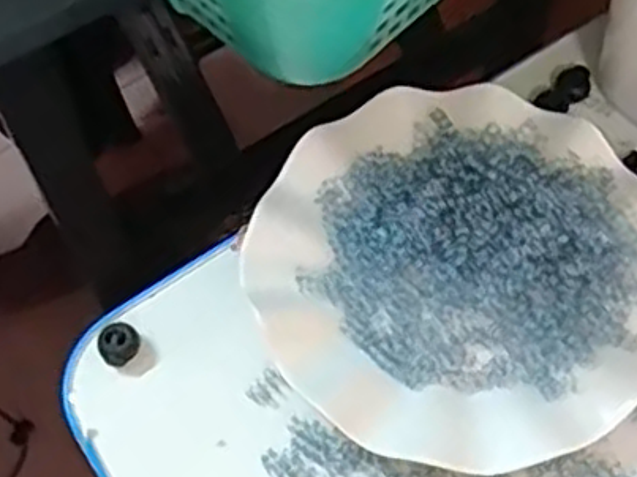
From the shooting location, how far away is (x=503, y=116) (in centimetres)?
45.2

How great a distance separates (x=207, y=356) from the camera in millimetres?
415

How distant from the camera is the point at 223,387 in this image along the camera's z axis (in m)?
0.407

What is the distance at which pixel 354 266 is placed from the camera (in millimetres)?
423

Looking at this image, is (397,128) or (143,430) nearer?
(143,430)

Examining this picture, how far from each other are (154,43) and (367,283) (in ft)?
0.755

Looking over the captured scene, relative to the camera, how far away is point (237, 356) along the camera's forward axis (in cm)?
41.2

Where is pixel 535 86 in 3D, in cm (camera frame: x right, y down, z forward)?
(11.4, -8.0, 48.8)

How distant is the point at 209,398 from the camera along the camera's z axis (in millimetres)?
406

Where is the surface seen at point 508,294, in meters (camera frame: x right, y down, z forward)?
(0.084, 0.025, 0.413)

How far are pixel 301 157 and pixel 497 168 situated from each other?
0.298 feet

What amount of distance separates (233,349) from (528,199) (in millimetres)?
148

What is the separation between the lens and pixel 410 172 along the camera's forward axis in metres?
0.436

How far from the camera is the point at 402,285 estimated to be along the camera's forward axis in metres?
0.419

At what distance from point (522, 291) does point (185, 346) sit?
152 millimetres

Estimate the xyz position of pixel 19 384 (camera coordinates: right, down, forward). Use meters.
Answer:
(-0.336, 0.164, 1.063)

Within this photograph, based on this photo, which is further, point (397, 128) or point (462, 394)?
point (397, 128)

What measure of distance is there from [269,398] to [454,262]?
101 mm

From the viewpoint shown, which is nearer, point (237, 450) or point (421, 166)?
point (237, 450)

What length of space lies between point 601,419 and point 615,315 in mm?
49

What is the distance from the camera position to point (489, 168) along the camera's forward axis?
425mm
